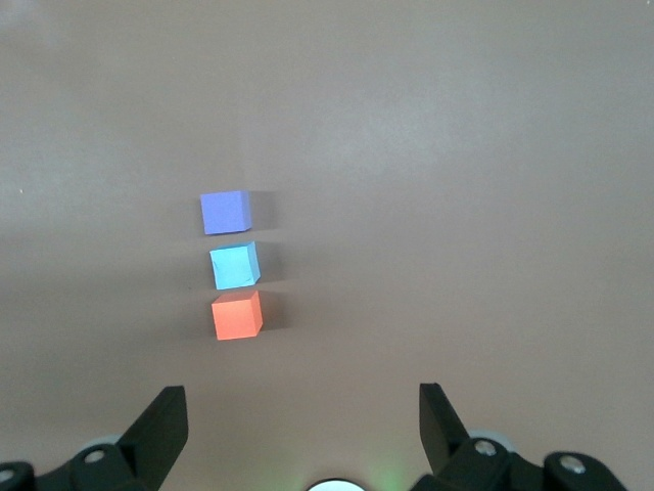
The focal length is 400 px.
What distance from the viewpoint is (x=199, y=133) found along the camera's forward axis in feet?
2.072

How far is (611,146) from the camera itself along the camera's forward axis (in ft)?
2.048

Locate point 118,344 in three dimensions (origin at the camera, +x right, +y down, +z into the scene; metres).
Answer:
(-0.371, 0.170, 0.688)

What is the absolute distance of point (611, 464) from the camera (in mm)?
706

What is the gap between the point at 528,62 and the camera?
607mm

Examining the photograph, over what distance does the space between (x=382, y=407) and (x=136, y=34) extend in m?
0.737

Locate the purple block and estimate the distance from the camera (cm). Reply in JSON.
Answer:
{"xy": [226, 213], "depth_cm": 59.0}

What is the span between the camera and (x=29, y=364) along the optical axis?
0.695 metres

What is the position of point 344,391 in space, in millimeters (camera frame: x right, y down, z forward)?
(27, 253, 695)

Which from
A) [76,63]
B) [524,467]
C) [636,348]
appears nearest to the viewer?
[524,467]

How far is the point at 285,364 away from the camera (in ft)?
2.262

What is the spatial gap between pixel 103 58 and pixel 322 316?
0.542 metres

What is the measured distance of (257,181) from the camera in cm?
64.2

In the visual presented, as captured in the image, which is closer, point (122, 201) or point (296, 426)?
point (122, 201)

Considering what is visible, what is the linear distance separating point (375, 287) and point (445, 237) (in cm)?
14.1

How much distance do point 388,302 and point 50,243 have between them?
1.905ft

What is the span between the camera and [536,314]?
66.8 cm

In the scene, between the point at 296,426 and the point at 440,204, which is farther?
the point at 296,426

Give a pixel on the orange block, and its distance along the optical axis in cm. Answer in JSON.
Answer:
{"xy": [236, 315], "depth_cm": 61.3}

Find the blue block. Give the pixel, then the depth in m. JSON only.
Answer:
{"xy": [234, 266], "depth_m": 0.601}
